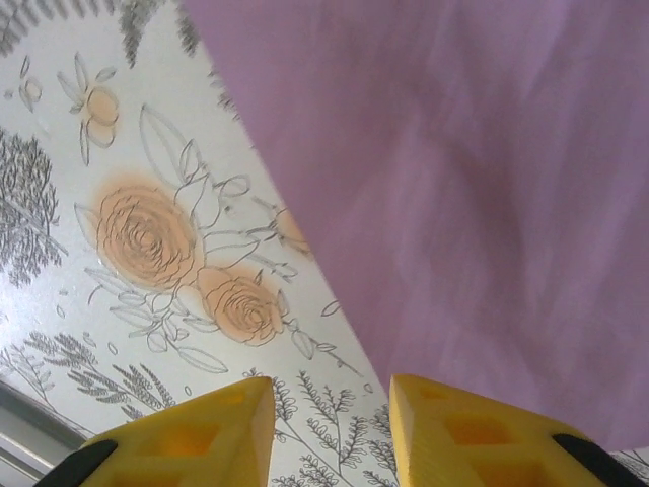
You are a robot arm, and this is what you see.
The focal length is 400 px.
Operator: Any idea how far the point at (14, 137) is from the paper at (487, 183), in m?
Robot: 0.151 m
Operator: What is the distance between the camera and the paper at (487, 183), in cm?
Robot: 10.6 cm
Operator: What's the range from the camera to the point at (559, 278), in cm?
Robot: 11.2 cm
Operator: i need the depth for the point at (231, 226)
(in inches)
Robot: 5.0 in
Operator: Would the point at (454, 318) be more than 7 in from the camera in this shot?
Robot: no
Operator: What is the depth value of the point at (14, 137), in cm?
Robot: 13.1 cm
